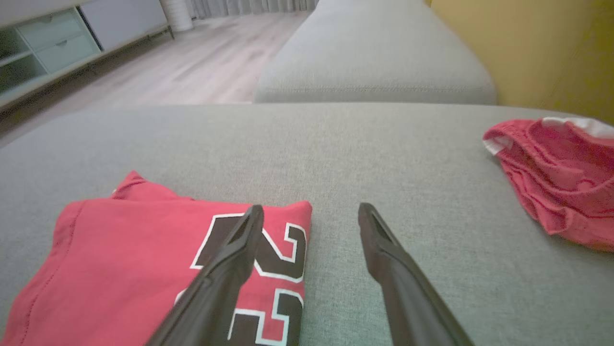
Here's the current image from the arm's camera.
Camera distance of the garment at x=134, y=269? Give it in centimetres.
~15.8 centimetres

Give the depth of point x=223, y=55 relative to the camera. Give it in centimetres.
~189.4 centimetres

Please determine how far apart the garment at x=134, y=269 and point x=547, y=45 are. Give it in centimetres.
~67.8 centimetres

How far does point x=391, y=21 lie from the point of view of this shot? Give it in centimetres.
~74.0 centimetres

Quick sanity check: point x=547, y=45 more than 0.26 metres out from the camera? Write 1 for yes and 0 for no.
1

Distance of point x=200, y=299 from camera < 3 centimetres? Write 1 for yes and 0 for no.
0

